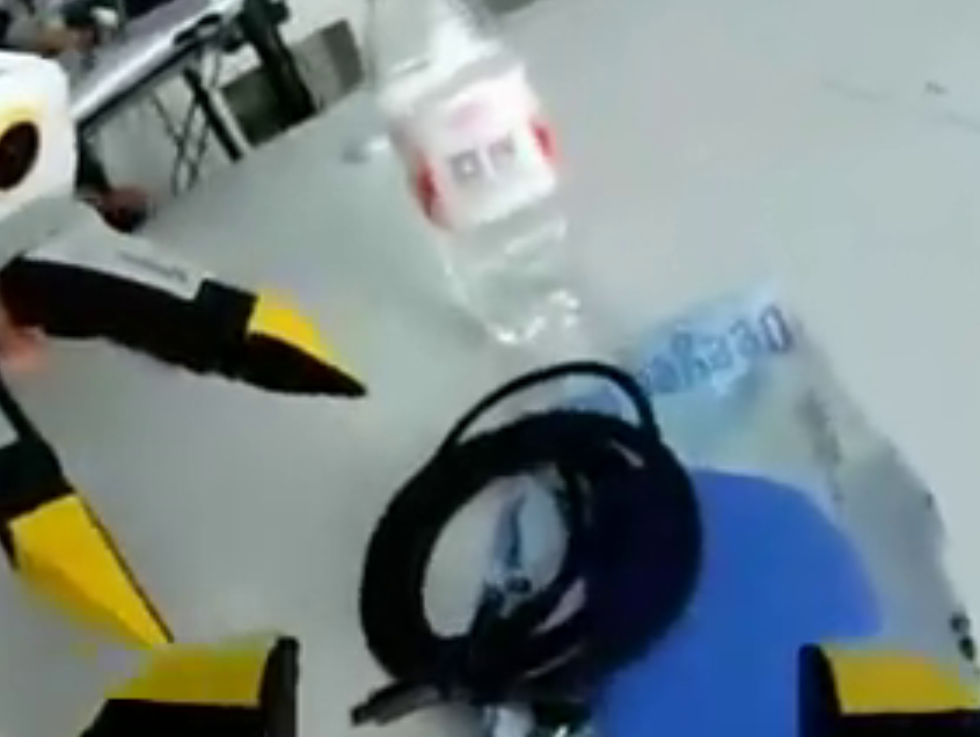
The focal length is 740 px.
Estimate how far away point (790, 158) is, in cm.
35.4
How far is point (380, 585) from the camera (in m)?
0.222
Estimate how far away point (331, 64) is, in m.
1.953
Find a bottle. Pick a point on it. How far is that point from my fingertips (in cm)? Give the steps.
Where the fingertips would meet: pixel (595, 625), depth ≈ 12.8 cm
Bottle: pixel (460, 109), depth ≈ 23.8 cm
Forward = object depth - fingertip depth = 23.8 - 12.8 = 11.0 cm
Right of the fingertips ≈ -3.6 cm
Down from the fingertips ≈ -12.7 cm
Distance = sqrt(forward^2 + right^2 + down^2) = sqrt(11.0^2 + (-3.6)^2 + (-12.7)^2) = 17.2 cm
